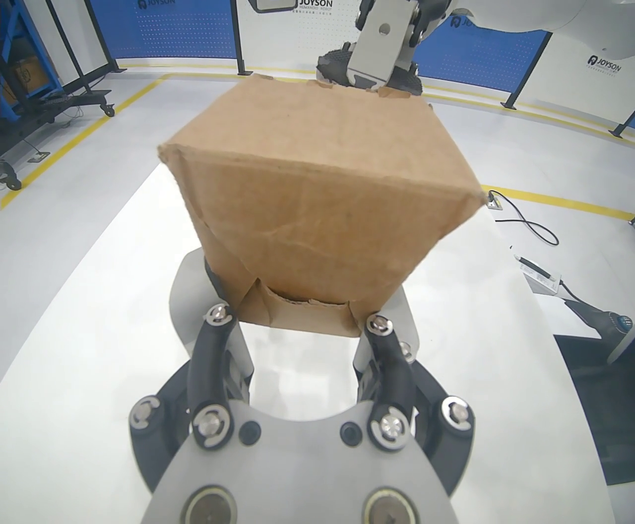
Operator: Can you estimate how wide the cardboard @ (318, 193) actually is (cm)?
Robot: approx. 9.5 cm
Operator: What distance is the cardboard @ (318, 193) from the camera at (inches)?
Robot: approx. 2.3 in
